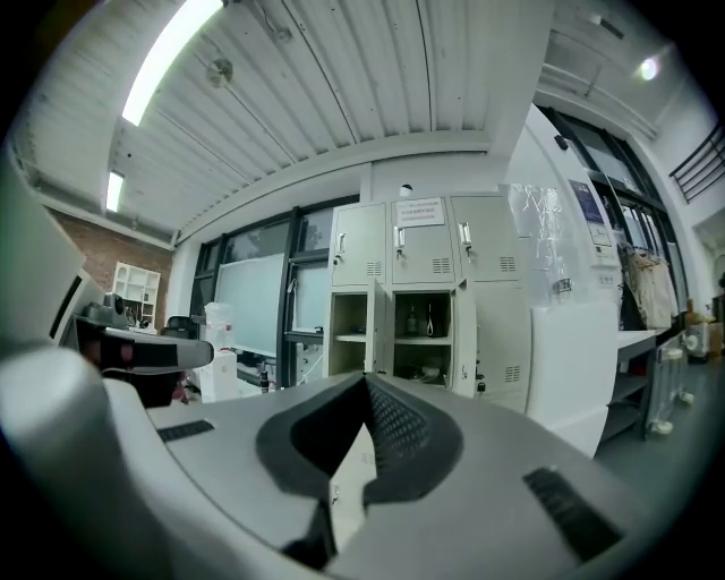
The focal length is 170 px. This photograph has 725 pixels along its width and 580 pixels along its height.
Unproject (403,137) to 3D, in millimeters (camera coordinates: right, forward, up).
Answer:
(352, 1262, 1429)

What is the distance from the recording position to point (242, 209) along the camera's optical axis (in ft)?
6.408

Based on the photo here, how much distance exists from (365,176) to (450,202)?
104.0 cm

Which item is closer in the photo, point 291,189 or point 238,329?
point 291,189

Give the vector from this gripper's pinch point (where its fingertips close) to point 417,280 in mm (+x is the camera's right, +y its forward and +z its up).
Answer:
(223, 595, 98)

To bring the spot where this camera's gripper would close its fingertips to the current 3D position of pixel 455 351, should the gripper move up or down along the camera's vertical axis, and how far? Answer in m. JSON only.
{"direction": "down", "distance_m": 0.181}

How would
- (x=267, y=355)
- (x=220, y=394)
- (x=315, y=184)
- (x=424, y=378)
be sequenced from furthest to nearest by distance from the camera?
(x=267, y=355) → (x=315, y=184) → (x=220, y=394) → (x=424, y=378)

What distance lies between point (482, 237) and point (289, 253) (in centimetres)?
182.4

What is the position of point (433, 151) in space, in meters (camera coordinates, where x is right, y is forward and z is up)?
(0.609, 1.240, 1.268)

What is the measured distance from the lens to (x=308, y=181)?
1.642m

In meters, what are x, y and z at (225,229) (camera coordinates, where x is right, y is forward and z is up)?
(-2.404, 2.374, 1.061)

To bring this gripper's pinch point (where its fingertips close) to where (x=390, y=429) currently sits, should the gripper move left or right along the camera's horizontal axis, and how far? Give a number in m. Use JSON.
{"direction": "right", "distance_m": 0.019}

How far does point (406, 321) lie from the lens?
3.354ft

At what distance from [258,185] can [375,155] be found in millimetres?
1535

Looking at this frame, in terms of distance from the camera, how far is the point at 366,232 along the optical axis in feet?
2.657

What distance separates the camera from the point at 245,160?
1433mm

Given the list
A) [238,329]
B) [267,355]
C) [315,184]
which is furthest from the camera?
[238,329]

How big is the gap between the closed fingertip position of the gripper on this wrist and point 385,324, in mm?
614

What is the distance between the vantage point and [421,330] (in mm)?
987

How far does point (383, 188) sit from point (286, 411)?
1.623 m

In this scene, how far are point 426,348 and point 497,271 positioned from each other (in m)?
0.610

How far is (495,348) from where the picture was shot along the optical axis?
557 millimetres

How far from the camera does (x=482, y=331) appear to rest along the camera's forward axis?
587 millimetres

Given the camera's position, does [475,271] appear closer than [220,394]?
Yes

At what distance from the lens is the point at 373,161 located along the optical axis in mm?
1447

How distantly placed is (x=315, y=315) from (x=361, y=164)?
158.7 centimetres

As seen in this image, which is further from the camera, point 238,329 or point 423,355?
point 238,329
